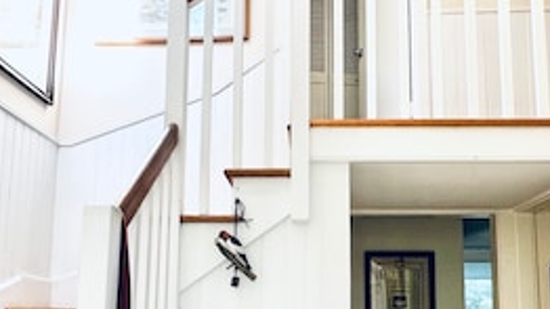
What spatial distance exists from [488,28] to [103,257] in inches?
111

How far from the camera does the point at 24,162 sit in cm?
296

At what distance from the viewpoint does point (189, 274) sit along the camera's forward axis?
2049 millimetres

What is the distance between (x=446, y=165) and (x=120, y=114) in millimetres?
1996

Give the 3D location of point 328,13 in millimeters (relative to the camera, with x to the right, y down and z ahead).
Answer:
(382, -970, 4237)

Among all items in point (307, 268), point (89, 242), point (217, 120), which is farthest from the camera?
point (217, 120)

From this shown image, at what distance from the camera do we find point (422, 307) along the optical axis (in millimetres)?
4323

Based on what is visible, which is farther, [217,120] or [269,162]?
[217,120]

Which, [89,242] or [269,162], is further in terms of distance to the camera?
[269,162]

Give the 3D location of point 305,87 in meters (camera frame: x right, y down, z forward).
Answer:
(0.11, -0.23, 2.11)

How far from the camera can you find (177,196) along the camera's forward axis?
6.65 feet

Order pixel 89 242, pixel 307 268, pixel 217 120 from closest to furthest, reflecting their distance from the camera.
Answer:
pixel 89 242, pixel 307 268, pixel 217 120

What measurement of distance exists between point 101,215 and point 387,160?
1218 millimetres

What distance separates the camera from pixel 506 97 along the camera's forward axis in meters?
2.12

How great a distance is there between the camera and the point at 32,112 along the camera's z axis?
309cm

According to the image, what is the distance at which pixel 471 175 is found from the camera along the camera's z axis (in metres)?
2.34

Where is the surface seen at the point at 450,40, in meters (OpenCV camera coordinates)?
(0.98, -0.61, 3.30)

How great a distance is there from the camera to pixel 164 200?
1860 mm

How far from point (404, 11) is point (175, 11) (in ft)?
3.93

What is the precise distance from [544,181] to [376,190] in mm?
714

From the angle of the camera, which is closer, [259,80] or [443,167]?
[443,167]

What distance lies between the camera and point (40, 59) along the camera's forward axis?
10.5 feet

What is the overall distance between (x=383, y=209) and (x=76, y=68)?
6.49 feet
